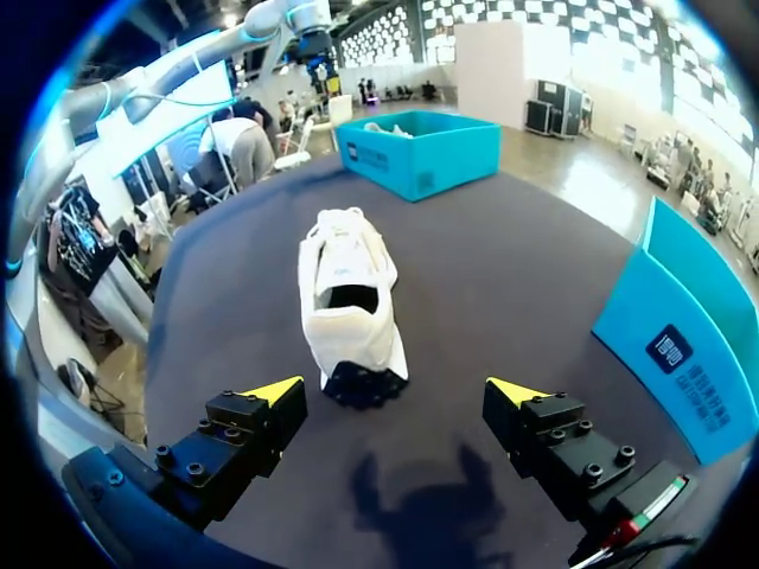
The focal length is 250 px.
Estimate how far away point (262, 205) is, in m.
0.602
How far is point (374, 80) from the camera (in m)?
4.777
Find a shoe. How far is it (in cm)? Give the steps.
Position in the image: (346, 267)
Opposite edges: (302, 302), (389, 292)
Size in the image = sqrt((389 - 302)^2 + (302 - 292)^2) = 88 px
Physical size: about 8.2 cm
Distance from the camera = focal length * physical size / size in the image = 250 * 8.2 / 88 = 23.3 cm
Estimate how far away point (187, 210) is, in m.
2.728
